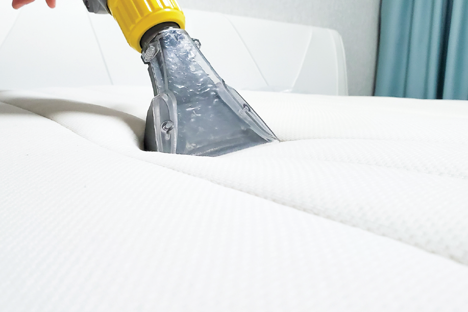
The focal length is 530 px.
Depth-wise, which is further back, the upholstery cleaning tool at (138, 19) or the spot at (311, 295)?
The upholstery cleaning tool at (138, 19) is further.

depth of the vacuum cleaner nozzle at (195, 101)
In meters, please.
Close to 0.497 meters.

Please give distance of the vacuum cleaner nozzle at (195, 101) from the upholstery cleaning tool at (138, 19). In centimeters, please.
11.9 centimeters or so.

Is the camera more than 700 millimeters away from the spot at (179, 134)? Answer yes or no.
no

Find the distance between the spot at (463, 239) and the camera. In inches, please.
10.0 inches, roughly.

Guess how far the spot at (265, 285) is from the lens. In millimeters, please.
I'd estimate 234 millimeters.

